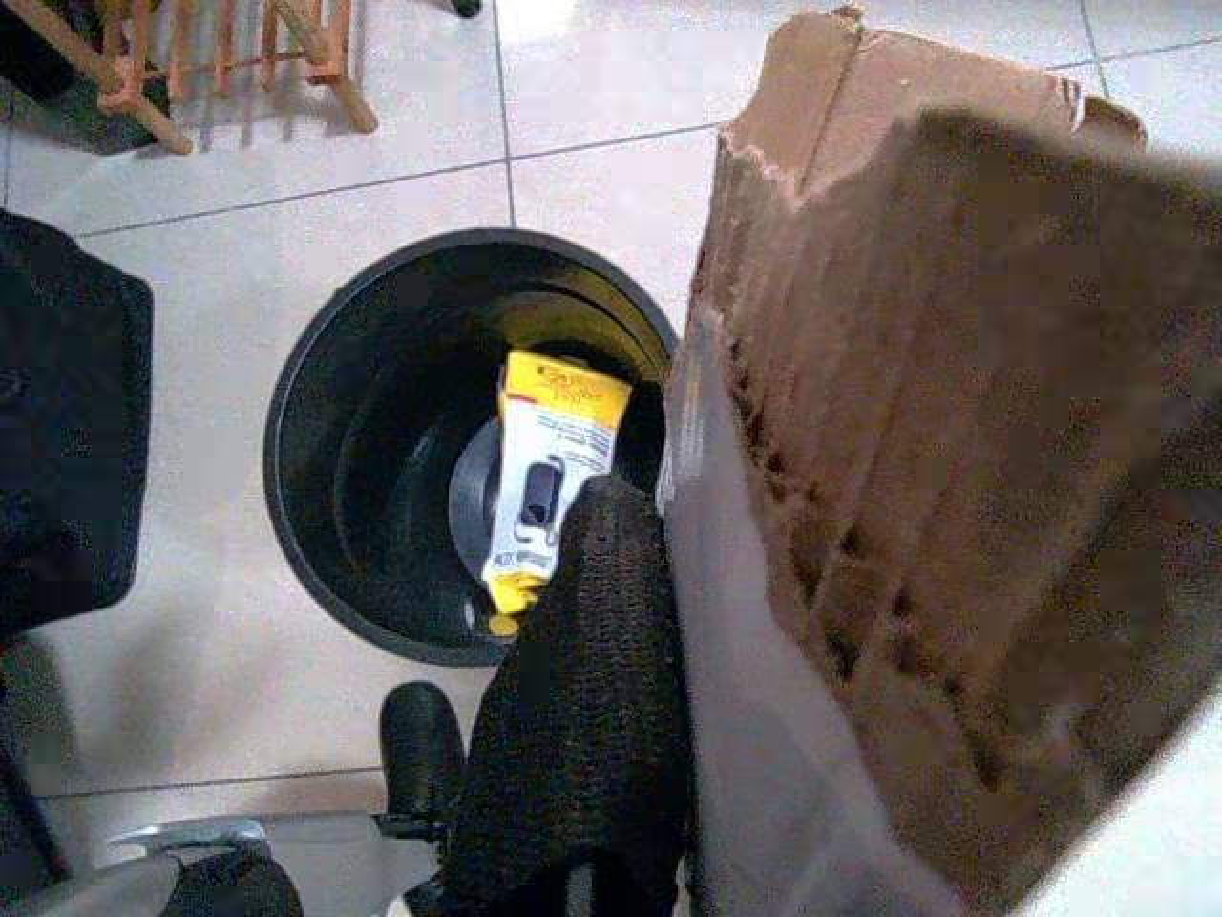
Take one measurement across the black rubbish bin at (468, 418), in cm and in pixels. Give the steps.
Real size ≈ 23.9 cm
Endpoints: (313, 595), (605, 262)
Size in pixels = √((605 − 313)² + (595 − 262)²) = 443 px
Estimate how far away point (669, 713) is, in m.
0.06
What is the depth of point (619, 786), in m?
0.06
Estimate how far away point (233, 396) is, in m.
0.68
